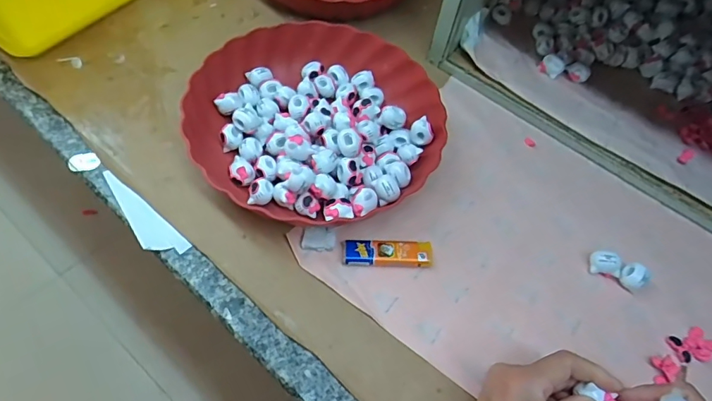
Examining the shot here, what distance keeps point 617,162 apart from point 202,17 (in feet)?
1.646

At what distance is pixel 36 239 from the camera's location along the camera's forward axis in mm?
1175

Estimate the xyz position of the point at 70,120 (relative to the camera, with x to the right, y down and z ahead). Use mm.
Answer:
(-287, -80, 464)

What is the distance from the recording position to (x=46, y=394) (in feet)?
3.204

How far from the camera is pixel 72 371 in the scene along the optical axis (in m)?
1.013

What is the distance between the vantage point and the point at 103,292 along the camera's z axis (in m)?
1.100

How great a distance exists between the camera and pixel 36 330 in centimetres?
106.2

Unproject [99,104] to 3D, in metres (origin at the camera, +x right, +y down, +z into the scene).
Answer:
(-0.266, -0.100, 0.481)

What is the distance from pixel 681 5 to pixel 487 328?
47.8 centimetres

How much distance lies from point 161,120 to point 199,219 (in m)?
0.126

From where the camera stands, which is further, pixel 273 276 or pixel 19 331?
pixel 19 331

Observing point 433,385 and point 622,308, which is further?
point 622,308

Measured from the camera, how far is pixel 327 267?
407 millimetres

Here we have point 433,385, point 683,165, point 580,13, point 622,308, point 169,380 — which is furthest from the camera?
point 169,380

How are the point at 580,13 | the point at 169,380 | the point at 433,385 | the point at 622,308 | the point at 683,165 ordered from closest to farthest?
the point at 433,385, the point at 622,308, the point at 683,165, the point at 580,13, the point at 169,380

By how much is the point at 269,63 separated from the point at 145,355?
82.3cm

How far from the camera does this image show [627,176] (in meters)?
0.488

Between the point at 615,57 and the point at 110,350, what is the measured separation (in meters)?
1.118

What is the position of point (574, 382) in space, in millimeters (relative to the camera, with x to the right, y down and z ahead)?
(158, 131, 334)

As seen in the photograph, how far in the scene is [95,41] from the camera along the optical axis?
0.519 meters

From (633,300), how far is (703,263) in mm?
101

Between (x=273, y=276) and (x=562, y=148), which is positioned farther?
(x=562, y=148)

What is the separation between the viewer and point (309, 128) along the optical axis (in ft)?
1.449
